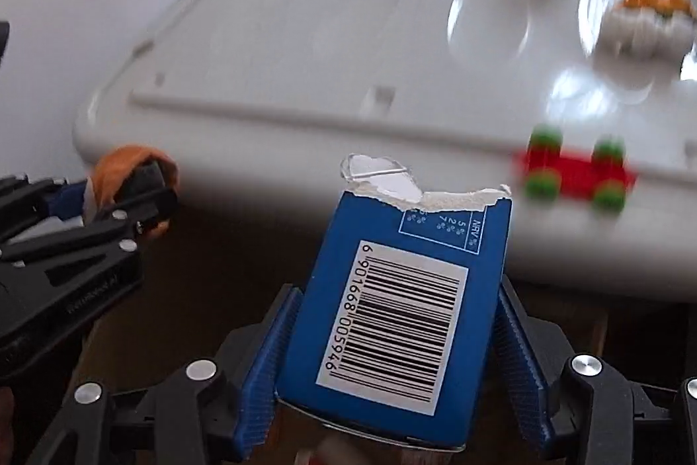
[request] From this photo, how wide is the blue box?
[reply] around 2 in
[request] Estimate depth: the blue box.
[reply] around 4 in
